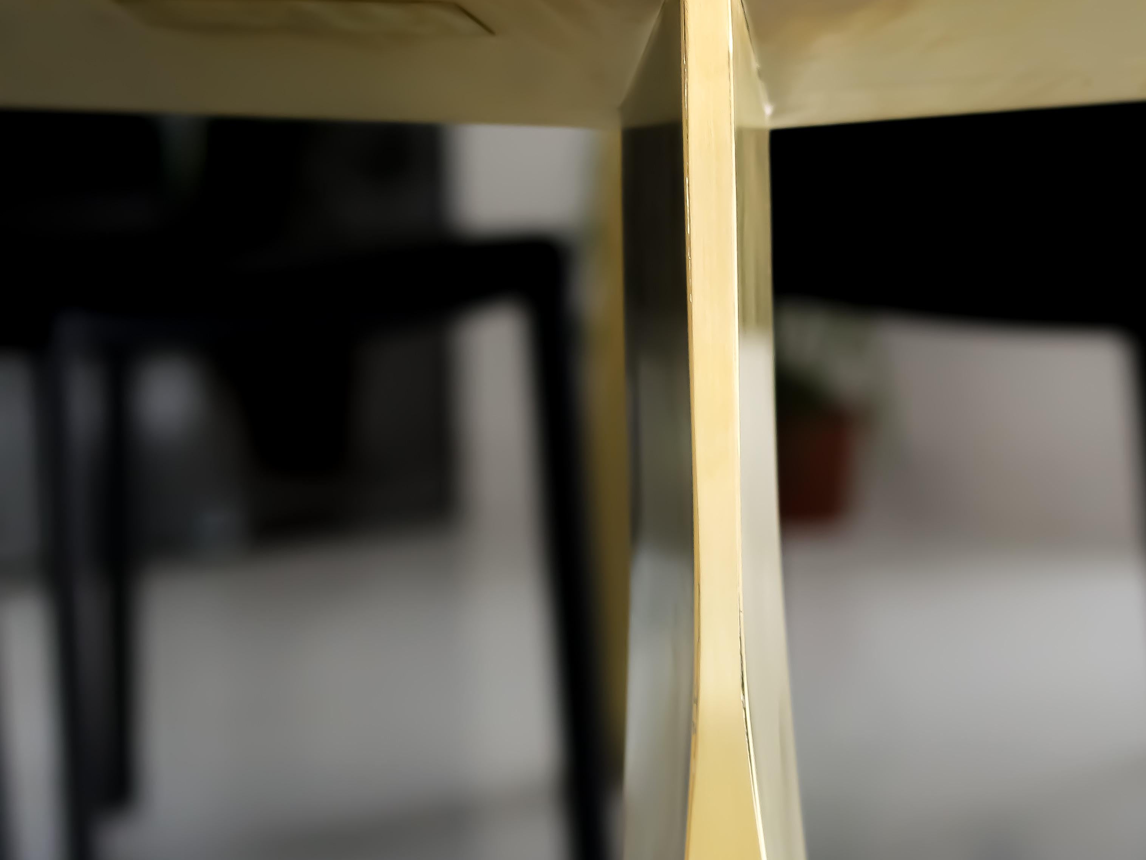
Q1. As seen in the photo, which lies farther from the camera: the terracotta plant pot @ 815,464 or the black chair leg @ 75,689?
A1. The terracotta plant pot.

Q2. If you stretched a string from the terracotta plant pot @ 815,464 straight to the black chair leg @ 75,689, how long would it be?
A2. 188.3 cm.

